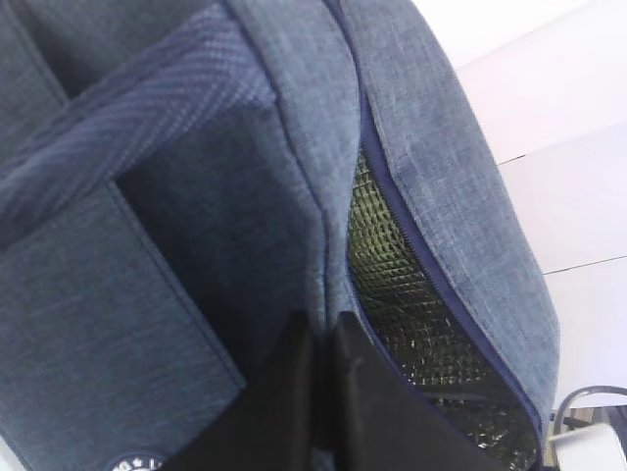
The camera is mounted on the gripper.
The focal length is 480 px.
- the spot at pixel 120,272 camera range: 4.1 in
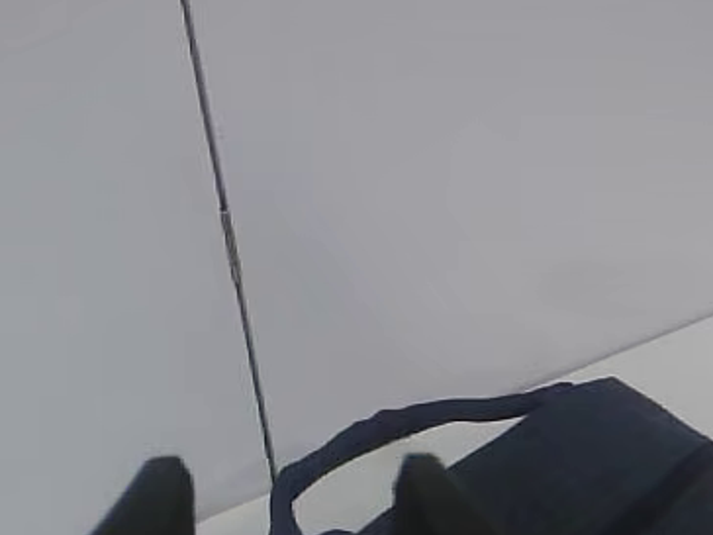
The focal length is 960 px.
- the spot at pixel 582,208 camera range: 21.6 in
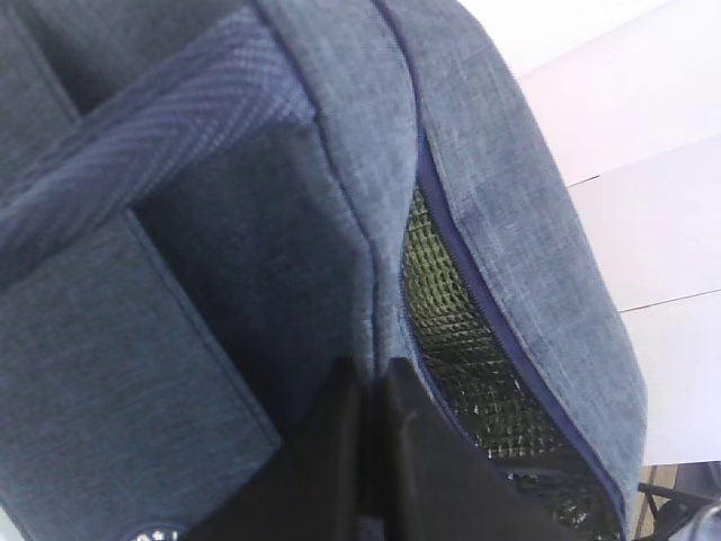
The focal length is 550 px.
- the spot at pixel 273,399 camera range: 4.6 in
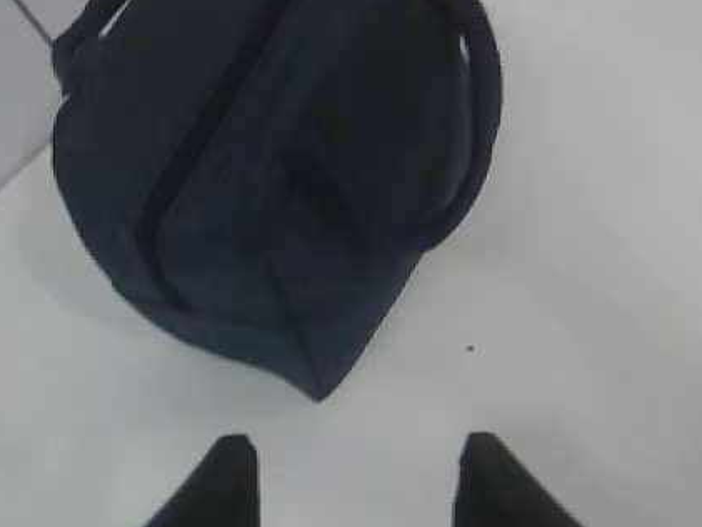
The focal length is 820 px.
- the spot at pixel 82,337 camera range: 20.7 in
